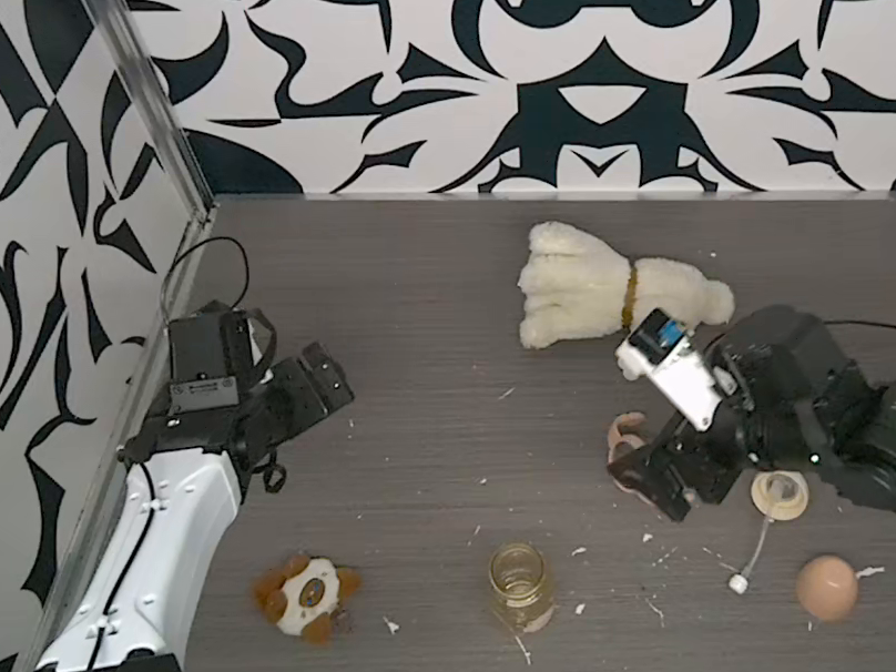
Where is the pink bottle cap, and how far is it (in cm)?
(826, 588), 84.1 cm
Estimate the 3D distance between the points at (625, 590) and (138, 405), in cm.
65.7
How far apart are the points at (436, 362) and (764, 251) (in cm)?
49.7
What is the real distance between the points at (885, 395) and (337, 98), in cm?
85.1
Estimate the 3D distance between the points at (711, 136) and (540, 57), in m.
0.275
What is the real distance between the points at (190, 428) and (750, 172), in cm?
88.4
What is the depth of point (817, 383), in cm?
54.5
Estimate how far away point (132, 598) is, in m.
0.464
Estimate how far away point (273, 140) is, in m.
1.186
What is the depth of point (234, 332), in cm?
68.1
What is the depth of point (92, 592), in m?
0.471
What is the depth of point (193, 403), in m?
0.654
